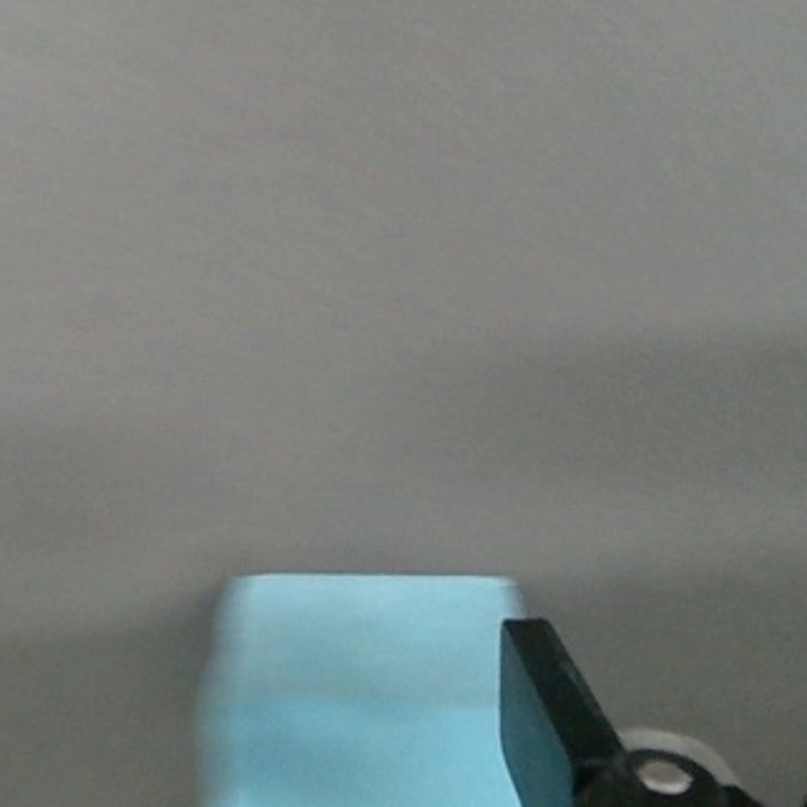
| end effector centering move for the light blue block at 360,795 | 0.027 metres right, then 0.045 metres down |
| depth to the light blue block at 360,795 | 0.210 metres |
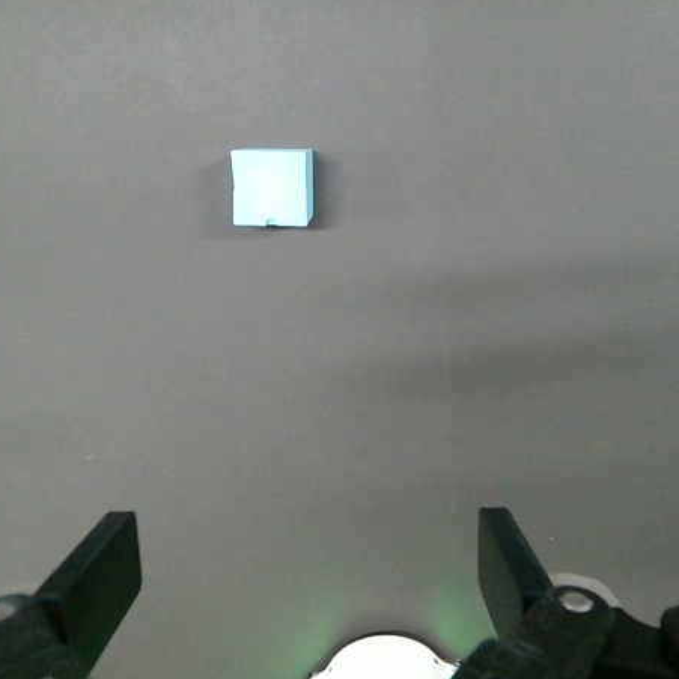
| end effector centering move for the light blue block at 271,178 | 0.052 metres left, then 0.155 metres up |
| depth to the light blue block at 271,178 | 0.475 metres |
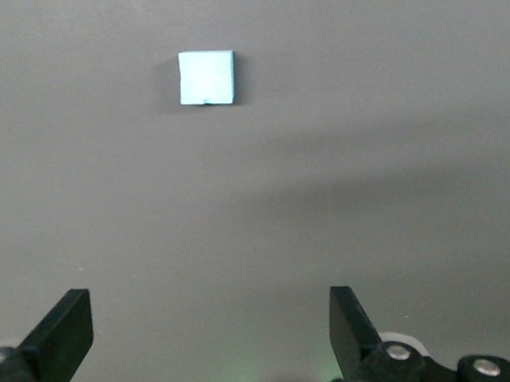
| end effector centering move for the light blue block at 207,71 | 0.026 metres left, then 0.138 metres up |
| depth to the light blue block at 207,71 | 0.482 metres |
